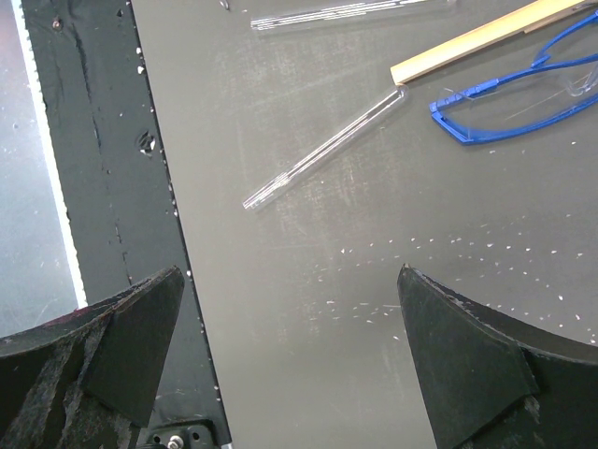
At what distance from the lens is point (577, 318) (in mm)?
239

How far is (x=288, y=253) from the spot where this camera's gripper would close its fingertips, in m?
0.144

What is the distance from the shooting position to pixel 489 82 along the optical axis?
0.786 feet

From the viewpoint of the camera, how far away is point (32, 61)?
0.353 m

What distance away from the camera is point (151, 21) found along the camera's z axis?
318mm

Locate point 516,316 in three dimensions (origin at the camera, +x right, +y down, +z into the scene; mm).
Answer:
(149, 61, 249)

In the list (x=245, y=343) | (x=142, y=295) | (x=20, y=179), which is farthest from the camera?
(x=20, y=179)

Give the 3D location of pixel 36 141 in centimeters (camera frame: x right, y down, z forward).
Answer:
(-25.7, -8.4, 35.4)

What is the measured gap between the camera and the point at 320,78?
11.01 inches

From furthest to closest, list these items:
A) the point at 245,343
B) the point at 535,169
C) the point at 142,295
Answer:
1. the point at 245,343
2. the point at 535,169
3. the point at 142,295

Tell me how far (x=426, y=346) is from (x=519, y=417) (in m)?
0.049

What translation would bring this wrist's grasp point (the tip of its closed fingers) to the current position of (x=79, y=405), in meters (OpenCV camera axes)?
(-0.044, 0.018, -0.070)

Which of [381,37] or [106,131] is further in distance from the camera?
[106,131]

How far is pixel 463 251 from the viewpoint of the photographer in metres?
0.257

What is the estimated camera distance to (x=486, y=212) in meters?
0.251

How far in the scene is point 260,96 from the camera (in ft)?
0.964

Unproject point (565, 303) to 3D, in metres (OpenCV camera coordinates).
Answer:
(0.177, 0.050, 0.240)

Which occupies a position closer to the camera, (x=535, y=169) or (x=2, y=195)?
(x=535, y=169)

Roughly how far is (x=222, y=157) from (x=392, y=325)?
0.623 ft

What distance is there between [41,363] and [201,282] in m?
0.253

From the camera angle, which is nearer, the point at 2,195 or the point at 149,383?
the point at 149,383

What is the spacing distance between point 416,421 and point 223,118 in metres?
0.281

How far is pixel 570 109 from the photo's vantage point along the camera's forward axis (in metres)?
0.234

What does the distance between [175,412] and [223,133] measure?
25.0cm

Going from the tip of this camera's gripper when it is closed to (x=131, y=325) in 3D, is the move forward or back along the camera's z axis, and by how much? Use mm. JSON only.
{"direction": "back", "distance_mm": 46}

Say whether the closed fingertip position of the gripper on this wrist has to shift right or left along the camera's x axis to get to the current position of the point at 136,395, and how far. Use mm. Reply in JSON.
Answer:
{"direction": "left", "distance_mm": 44}

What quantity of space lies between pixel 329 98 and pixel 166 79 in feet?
0.481
